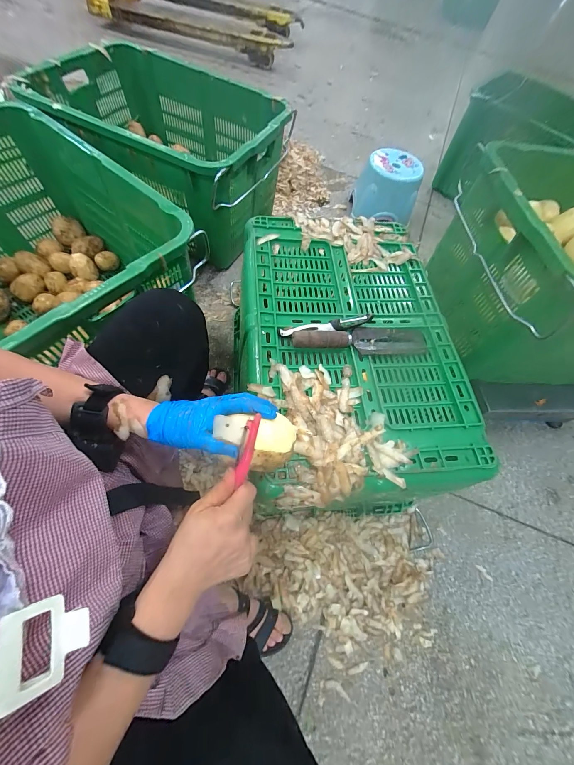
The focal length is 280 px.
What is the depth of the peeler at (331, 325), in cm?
50.6
